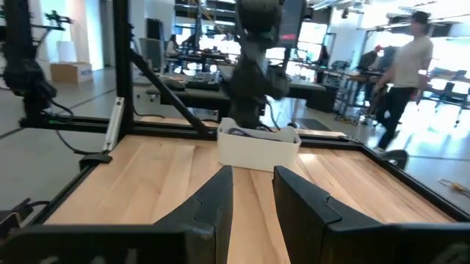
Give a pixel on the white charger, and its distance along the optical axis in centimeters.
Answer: Not in this picture
What is the fingertip distance to the tray?
Answer: Approx. 43.7cm
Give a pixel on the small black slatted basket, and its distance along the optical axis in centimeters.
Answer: Small black slatted basket not visible
